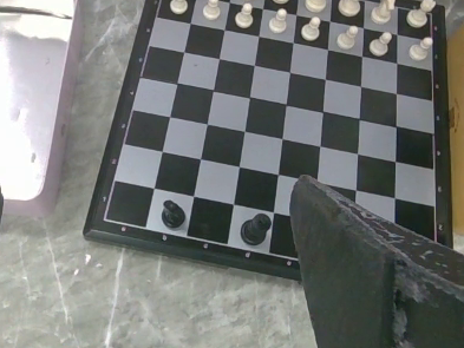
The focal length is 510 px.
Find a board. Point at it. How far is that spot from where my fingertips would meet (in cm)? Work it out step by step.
Where the fingertips would meet: pixel (144, 182), depth ≈ 14.9 cm
Board: pixel (259, 107), depth ≈ 43.3 cm
Forward = object depth - fingertip depth = 43.3 - 14.9 = 28.4 cm
Right of the fingertips ≈ 8.6 cm
Down from the fingertips ≈ -3.0 cm
Distance = √(forward² + right² + down²) = √(28.4² + 8.6² + (-3.0)²) = 29.8 cm
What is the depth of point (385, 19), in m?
0.470
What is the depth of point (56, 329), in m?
0.371
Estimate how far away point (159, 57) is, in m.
0.451
